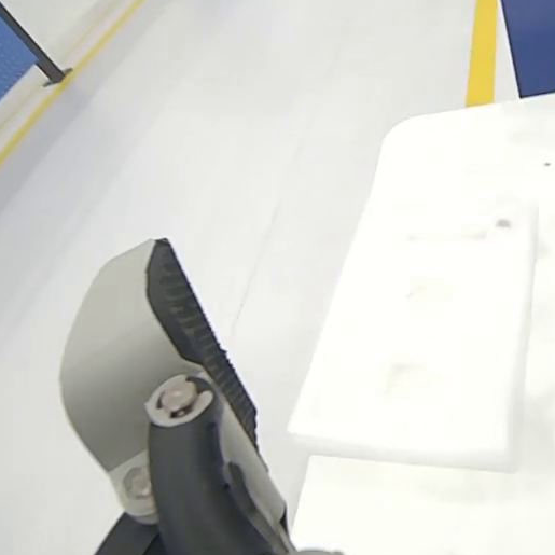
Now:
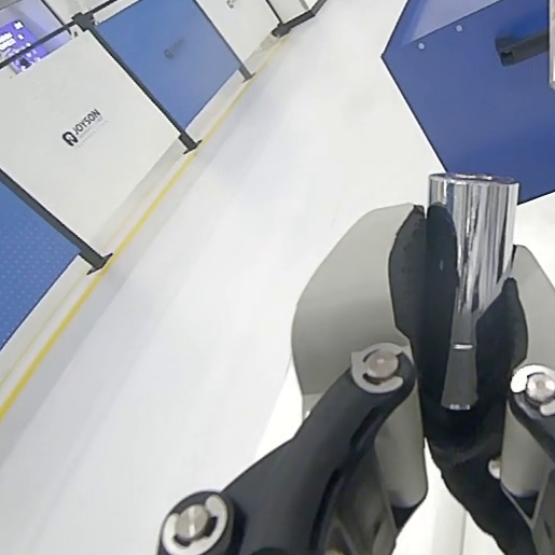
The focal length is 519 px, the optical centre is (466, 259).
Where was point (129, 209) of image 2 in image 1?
[90, 24]
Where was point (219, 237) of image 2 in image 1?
[197, 71]
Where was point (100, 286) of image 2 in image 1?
[59, 101]
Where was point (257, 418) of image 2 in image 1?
[242, 255]
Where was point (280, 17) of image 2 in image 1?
out of view
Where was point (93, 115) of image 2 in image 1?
out of view
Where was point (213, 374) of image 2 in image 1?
[195, 208]
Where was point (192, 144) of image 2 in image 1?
out of view
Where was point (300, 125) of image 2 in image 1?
out of view
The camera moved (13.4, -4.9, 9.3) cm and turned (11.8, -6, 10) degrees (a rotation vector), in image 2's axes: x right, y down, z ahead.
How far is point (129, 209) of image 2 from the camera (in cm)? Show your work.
In image 1: (90, 24)
Lens distortion: too large to triangulate
Estimated depth ≈ 351.0 cm
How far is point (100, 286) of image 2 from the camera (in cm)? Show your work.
In image 1: (59, 101)
Lens distortion: too large to triangulate
Estimated depth ≈ 290.0 cm
